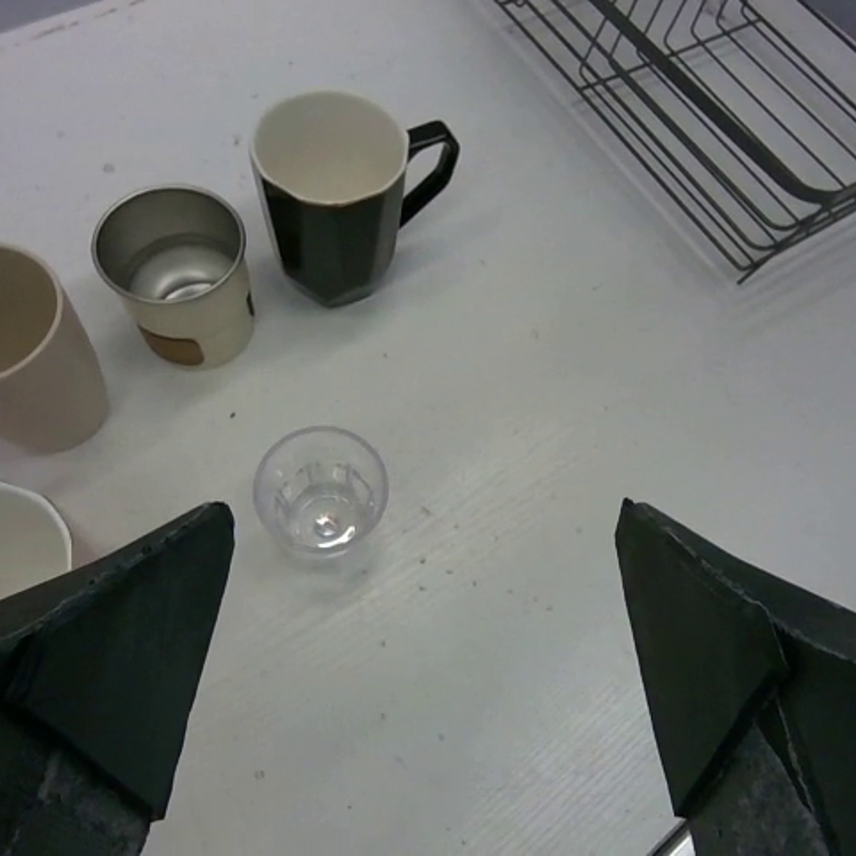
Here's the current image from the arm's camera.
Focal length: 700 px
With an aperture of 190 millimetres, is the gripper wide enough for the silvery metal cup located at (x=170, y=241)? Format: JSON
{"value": true}
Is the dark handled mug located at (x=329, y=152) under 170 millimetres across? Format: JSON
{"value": true}
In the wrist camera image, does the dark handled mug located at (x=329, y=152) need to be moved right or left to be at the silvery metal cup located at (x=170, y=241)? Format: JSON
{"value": "left"}
